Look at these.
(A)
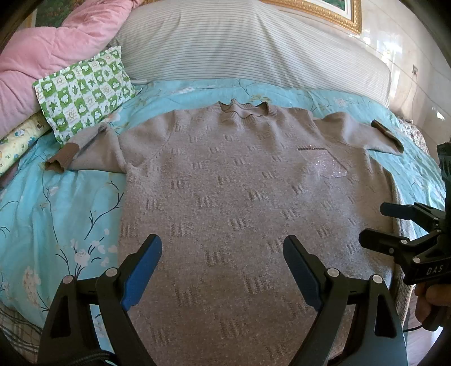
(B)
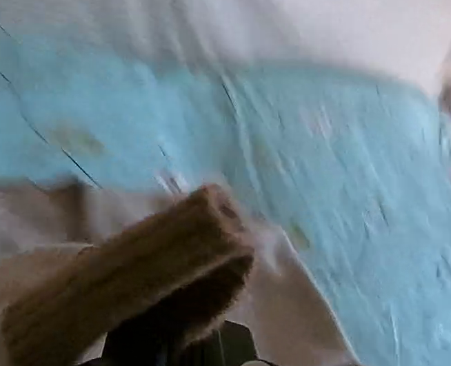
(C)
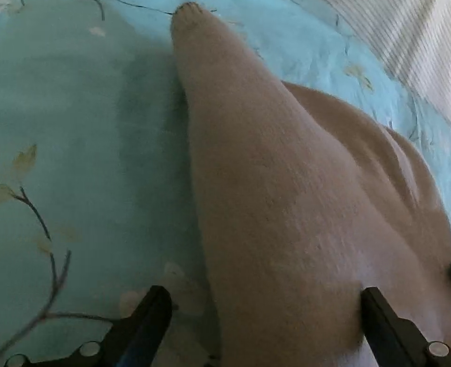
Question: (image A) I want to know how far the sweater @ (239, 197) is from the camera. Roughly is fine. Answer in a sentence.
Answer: The sweater @ (239, 197) has a depth from the camera of 22 cm.

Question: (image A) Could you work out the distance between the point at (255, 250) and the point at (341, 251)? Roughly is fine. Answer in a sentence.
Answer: distance from the point at (255, 250) to the point at (341, 251) is roughly 11 cm

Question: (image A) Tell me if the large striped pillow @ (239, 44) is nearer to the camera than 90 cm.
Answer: Yes

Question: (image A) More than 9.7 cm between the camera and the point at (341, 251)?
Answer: Yes

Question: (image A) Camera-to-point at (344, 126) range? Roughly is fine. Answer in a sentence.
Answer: The point at (344, 126) is at a depth of 38 cm.

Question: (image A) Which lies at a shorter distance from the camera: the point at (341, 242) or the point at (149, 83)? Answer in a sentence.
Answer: Weighing the point at (341, 242) against the point at (149, 83) for camera distance, the nearer is the point at (341, 242).

